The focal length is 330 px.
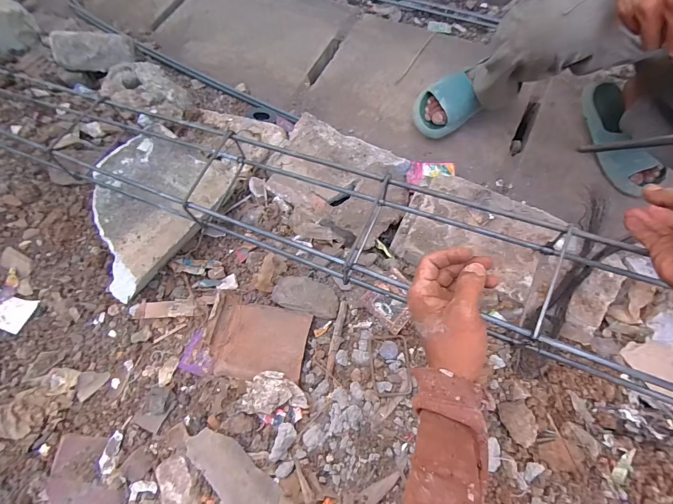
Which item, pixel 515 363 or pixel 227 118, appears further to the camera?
pixel 227 118

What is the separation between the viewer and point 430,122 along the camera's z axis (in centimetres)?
83.7

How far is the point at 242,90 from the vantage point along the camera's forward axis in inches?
38.85

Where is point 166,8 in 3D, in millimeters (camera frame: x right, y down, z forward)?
(-608, -869, 1191)

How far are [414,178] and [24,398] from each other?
851 mm

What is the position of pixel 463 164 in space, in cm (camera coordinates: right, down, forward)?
(32.3, -22.1, 84.6)

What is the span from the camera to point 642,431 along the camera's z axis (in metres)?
0.481

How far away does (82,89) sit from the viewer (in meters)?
0.853

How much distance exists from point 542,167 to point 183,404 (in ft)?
3.052

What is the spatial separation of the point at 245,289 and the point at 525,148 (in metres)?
0.777

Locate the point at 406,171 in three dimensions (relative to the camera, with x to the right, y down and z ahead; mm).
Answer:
(166, -192, 793)

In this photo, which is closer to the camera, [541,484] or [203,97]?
[541,484]

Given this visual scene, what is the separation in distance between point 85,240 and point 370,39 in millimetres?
966

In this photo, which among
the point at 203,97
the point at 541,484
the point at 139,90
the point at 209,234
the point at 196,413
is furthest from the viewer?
the point at 203,97

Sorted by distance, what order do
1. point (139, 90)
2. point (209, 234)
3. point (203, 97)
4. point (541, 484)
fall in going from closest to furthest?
point (541, 484) → point (209, 234) → point (139, 90) → point (203, 97)

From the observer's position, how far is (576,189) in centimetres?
78.7

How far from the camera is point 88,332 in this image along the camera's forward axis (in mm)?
596

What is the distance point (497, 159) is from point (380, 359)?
2.029 feet

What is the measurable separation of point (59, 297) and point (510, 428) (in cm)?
78.8

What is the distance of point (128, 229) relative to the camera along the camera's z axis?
1.887 ft

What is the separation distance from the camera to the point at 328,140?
794mm

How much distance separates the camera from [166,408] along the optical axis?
53.1 cm

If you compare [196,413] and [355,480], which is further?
[196,413]
